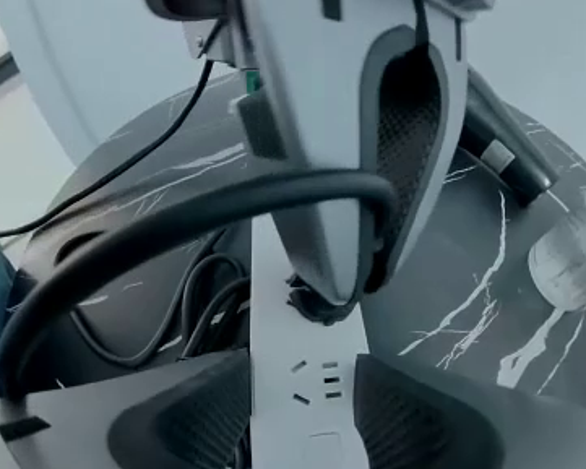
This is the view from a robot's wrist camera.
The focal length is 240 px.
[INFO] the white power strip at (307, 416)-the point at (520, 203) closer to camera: white power strip at (307, 416)
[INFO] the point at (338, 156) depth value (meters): 0.070
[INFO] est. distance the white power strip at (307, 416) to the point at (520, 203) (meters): 0.270
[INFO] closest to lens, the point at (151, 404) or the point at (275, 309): point at (151, 404)
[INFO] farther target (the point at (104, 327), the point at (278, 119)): point at (104, 327)
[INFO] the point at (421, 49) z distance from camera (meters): 0.074
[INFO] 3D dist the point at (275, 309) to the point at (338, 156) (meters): 0.062
